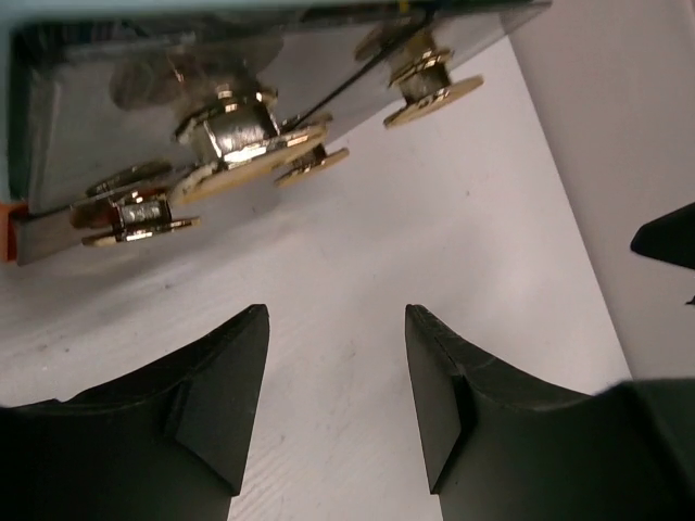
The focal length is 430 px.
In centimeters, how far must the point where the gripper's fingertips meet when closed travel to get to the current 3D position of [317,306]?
9.2

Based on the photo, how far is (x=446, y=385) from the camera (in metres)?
0.083

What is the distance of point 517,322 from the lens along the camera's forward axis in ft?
1.186

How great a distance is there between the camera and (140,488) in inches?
2.56

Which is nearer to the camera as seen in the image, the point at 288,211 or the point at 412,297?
the point at 288,211

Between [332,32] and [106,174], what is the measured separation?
0.064m

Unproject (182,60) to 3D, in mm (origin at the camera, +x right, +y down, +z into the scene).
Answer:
(-27, -33, 68)

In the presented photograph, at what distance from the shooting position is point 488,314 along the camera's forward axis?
1.106 feet

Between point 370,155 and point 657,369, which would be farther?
point 657,369

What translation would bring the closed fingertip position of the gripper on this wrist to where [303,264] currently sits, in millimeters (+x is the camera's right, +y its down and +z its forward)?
(-21, -18, 89)

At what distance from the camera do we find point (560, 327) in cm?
40.7

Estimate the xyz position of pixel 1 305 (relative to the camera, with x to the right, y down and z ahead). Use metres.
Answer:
(-0.128, 0.014, 0.154)

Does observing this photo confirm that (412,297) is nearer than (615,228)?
Yes

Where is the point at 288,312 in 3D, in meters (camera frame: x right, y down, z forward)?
(-0.033, 0.024, 0.227)

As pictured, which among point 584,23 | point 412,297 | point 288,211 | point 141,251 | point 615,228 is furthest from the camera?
point 615,228

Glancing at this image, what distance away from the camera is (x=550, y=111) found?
45.6 centimetres

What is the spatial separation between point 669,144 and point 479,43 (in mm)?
343

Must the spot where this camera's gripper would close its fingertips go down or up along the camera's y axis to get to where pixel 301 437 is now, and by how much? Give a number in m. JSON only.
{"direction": "down", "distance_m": 0.072}

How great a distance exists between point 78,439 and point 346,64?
0.334 feet

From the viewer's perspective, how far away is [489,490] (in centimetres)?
6.6

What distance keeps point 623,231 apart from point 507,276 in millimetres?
184

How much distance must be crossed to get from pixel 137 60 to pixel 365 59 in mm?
70

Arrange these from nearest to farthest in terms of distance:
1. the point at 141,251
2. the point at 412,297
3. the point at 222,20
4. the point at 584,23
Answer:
the point at 222,20 < the point at 141,251 < the point at 412,297 < the point at 584,23

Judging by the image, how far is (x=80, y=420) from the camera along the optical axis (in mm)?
48

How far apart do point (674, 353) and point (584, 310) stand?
118 mm

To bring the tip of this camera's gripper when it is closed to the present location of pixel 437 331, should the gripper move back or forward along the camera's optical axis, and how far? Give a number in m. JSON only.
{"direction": "back", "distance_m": 0.038}

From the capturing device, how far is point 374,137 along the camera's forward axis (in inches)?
11.53
